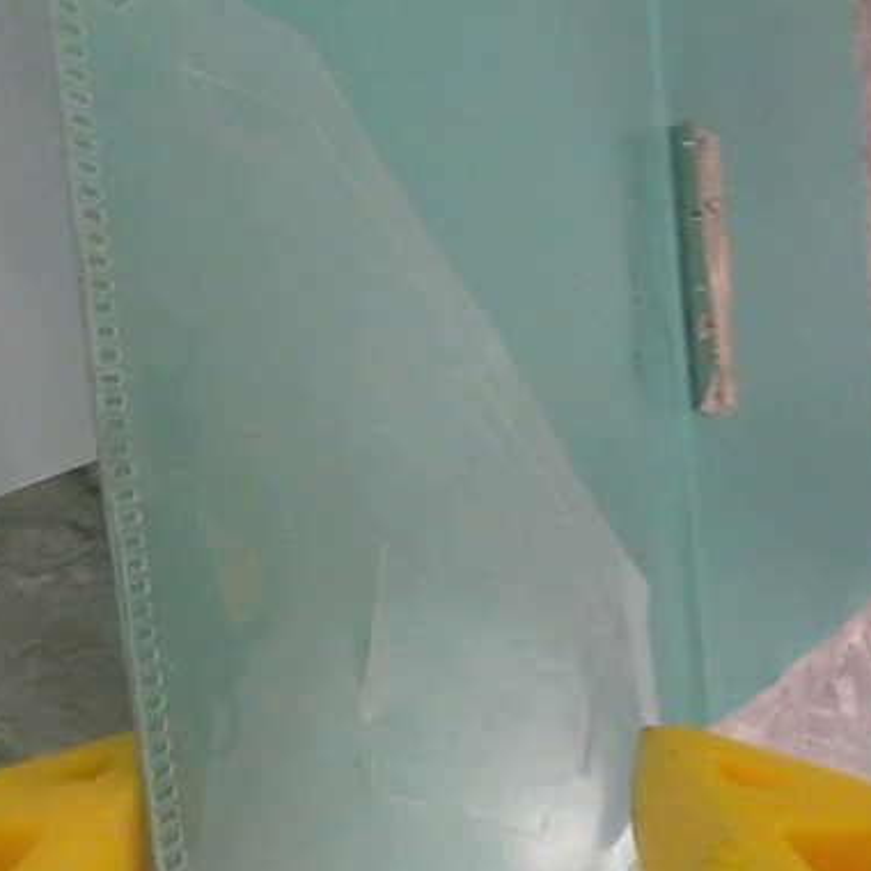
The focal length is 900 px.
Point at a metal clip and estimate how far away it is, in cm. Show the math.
Position in the image: (704, 267)
Endpoints: (693, 123), (717, 413)
Span in pixels = sqrt((717 - 693)**2 + (413 - 123)**2) = 291 px
True span ~ 9.9 cm
Depth = focal length * true span / span in pixels = 900 * 9.9 / 291 = 30.6 cm
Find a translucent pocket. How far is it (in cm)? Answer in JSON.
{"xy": [347, 578], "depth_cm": 17.5}
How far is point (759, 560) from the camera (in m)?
0.342
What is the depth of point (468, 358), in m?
0.214
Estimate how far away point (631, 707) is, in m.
0.261
